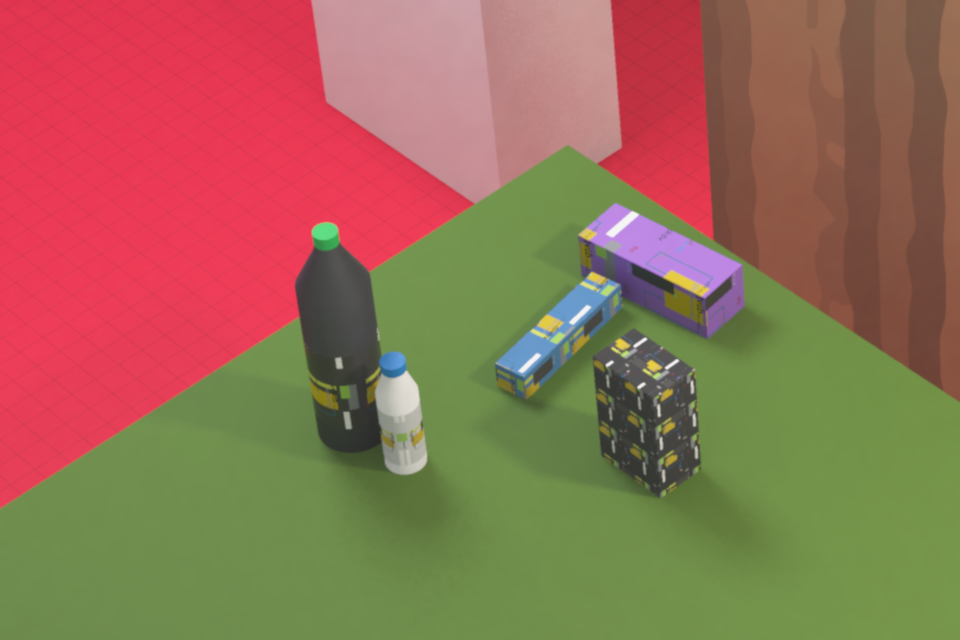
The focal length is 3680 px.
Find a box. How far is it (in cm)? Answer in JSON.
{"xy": [647, 412], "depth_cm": 416.3}
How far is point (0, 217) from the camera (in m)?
5.899
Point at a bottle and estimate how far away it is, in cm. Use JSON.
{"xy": [340, 343], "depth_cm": 422.3}
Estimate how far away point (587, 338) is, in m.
4.447
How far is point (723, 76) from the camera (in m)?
4.836
